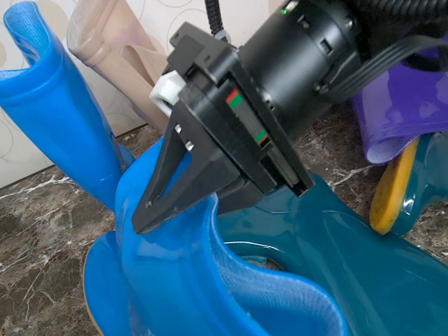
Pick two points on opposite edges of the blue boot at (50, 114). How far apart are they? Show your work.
Actual size ≈ 6.4 cm
Edge pixels: (24, 132), (89, 90)
Size in the image = √((89 - 24)² + (132 - 90)²) = 77 px
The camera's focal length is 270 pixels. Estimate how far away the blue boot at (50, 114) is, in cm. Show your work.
Depth = focal length × actual size / size in the image = 270 × 6.4 / 77 = 22.4 cm
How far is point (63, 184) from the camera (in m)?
0.54
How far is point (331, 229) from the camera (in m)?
0.33
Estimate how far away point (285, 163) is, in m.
0.15
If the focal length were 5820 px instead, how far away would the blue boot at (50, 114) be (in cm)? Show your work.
Depth = focal length × actual size / size in the image = 5820 × 6.4 / 77 = 483.7 cm
